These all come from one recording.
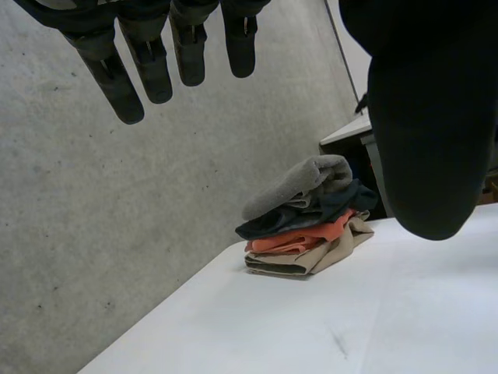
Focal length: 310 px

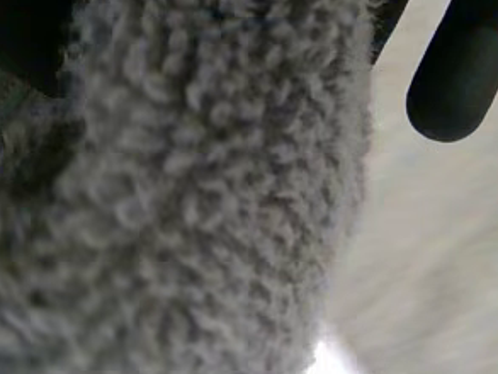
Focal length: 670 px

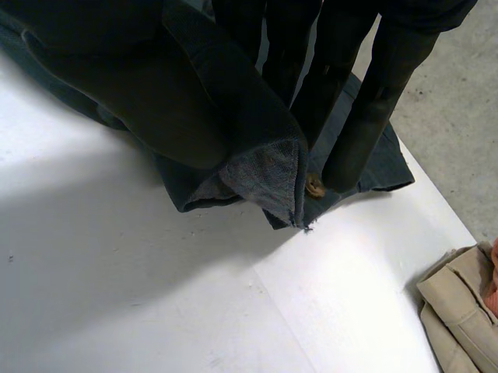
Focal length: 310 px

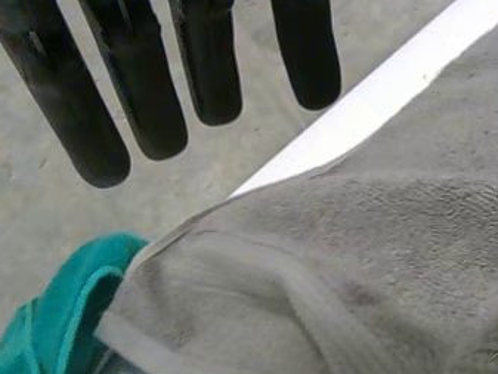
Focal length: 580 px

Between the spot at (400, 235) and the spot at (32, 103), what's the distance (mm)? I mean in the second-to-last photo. 343
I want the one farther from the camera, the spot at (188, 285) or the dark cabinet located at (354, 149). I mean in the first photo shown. dark cabinet located at (354, 149)
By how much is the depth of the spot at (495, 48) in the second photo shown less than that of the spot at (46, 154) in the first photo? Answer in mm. 509
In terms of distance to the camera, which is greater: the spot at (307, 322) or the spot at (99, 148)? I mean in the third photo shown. spot at (307, 322)
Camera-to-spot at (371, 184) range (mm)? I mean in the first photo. 1946
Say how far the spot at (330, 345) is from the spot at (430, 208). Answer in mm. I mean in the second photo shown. 152
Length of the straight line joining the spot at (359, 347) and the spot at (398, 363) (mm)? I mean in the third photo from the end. 37
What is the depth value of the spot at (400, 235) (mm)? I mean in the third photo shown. 333
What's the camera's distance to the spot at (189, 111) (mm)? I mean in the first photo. 995
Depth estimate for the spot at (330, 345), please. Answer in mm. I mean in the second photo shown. 612
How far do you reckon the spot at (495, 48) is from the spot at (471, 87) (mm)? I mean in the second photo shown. 9
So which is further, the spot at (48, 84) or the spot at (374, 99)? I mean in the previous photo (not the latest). spot at (48, 84)
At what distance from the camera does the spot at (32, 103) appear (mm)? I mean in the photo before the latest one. 142
